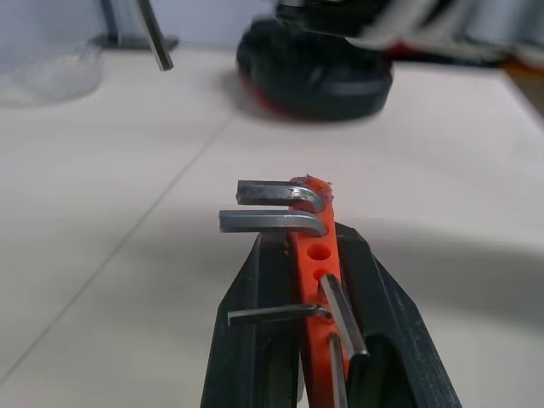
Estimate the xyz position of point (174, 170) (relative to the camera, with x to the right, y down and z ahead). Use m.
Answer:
(-0.094, -0.034, 0.323)

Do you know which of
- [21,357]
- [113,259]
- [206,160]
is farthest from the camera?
[206,160]

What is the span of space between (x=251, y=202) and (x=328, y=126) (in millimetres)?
355

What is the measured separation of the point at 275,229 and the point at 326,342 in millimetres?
23

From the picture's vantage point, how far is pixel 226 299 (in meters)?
0.066

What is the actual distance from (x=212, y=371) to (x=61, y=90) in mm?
495

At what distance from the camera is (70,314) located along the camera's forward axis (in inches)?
7.85

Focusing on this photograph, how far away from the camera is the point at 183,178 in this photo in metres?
0.312

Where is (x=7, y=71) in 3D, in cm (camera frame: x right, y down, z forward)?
(-31.9, -16.1, 39.8)

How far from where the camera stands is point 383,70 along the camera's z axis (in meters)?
0.419

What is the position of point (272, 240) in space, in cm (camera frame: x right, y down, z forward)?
(0.0, 0.8, 7.7)

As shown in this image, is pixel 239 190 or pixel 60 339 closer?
pixel 239 190

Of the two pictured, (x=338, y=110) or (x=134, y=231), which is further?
(x=338, y=110)

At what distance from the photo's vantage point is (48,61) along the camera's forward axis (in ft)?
1.419

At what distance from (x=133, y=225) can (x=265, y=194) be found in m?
0.220

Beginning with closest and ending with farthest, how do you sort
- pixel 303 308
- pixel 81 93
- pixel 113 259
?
pixel 303 308
pixel 113 259
pixel 81 93

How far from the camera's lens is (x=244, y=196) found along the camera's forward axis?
0.069 m

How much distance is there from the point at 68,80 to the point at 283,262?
0.486 meters

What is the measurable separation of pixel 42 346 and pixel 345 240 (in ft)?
0.636

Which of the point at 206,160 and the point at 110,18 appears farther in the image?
the point at 110,18

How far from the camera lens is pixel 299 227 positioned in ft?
0.226

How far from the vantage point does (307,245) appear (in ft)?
0.228

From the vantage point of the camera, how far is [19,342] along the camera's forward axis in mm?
185
